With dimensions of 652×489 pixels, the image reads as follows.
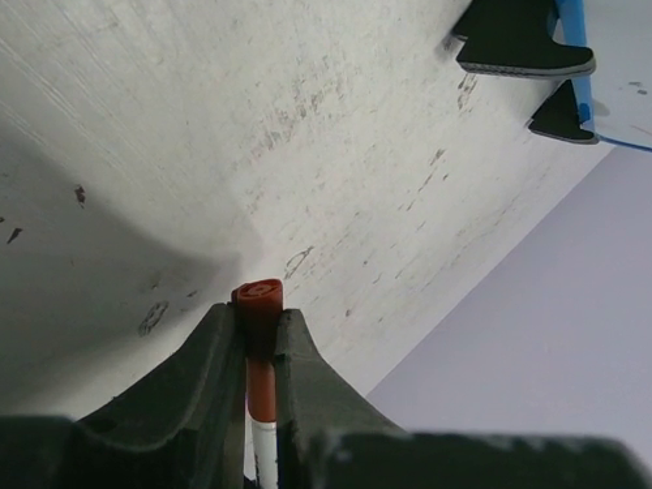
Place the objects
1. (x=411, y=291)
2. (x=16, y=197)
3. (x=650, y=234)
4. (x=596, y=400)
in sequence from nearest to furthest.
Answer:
(x=16, y=197), (x=411, y=291), (x=596, y=400), (x=650, y=234)

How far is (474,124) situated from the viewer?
0.732 feet

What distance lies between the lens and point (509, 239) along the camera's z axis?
66.7 centimetres

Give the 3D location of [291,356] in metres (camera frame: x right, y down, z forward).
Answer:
(-0.007, 0.020, 0.102)

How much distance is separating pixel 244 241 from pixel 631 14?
10.3 centimetres

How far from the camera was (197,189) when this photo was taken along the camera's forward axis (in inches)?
4.36

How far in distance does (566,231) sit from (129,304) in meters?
0.87

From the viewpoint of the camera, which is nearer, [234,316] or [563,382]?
[234,316]

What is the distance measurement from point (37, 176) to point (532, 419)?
0.85 m

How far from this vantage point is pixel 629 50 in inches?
6.18

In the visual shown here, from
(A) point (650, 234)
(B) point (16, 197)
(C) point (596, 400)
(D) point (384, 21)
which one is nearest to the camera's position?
(B) point (16, 197)

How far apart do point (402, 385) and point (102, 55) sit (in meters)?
0.83

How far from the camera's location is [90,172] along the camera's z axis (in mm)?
85

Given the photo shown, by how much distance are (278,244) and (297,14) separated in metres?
0.08

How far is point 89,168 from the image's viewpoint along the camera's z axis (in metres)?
0.08

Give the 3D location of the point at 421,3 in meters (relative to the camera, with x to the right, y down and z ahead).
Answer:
(0.020, -0.052, 0.125)

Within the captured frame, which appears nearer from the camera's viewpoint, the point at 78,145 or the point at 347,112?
the point at 78,145

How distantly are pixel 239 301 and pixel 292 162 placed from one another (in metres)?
0.04

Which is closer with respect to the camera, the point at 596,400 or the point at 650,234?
the point at 596,400

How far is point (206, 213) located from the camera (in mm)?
120

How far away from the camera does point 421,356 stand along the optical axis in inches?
33.84

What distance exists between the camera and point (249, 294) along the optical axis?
13.6 cm

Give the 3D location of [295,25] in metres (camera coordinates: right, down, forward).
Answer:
(-0.005, -0.038, 0.097)
